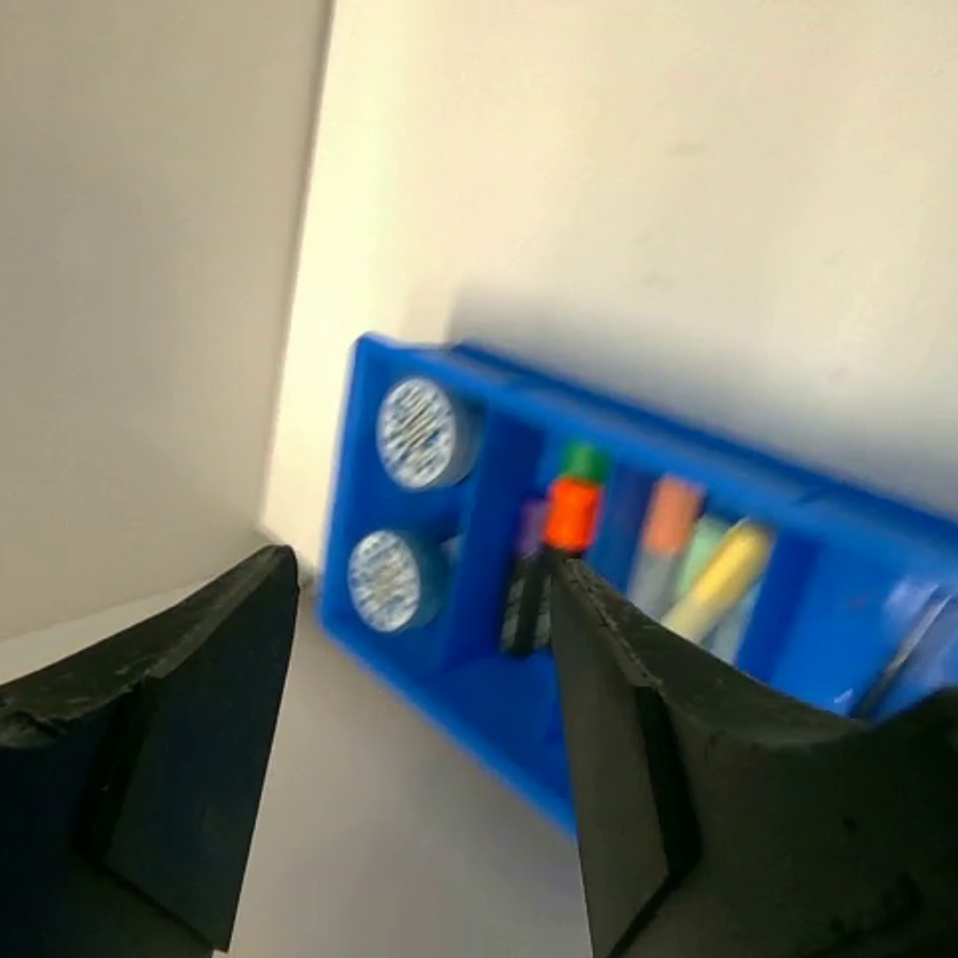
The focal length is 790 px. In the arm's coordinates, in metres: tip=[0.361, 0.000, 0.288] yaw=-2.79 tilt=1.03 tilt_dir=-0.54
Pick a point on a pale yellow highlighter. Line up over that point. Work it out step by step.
Pale yellow highlighter: at (741, 557)
Going straight down, the gripper lands at: (901, 463)
Gap right in the image: about -0.047 m
Gap up in the image: about -0.042 m
Image right, in the arm's axes = (cos(yaw), sin(yaw)) = (cos(-2.79), sin(-2.79)) = (-0.939, -0.344)
Image up, in the arm's axes = (-sin(yaw), cos(yaw)) = (0.344, -0.939)
Move = gap right * image right + gap up * image up = -0.047 * (-0.939, -0.344) + (-0.042) * (0.344, -0.939) = (0.030, 0.056) m
Target = tip + move = (0.361, 0.000) + (0.030, 0.056) = (0.391, 0.056) m
Distance to move = sqrt(0.030^2 + 0.056^2) = 0.064 m
Lined up already (within 0.02 m)? 0.064 >= 0.02, so no
